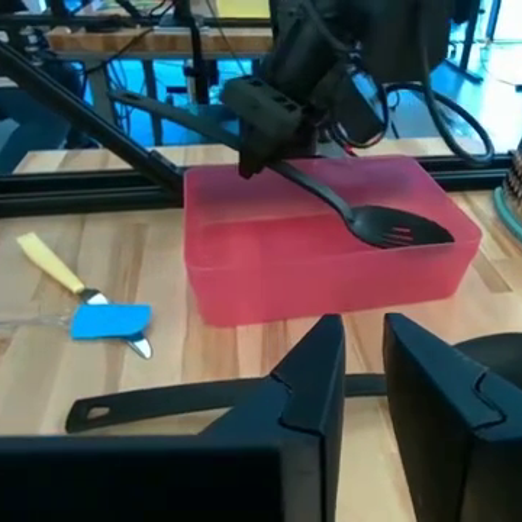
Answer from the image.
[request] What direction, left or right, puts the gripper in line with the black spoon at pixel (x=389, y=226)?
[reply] Horizontally, the black spoon at pixel (x=389, y=226) is offset from the gripper to the right.
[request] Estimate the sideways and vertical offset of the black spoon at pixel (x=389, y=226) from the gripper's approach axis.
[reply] To line the gripper up with the black spoon at pixel (x=389, y=226) in its own frame, it should move 4.5 cm right and 6.7 cm down.
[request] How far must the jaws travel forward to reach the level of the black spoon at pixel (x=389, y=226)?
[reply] The gripper's remaining advance to be level with the black spoon at pixel (x=389, y=226) is 31.4 cm.
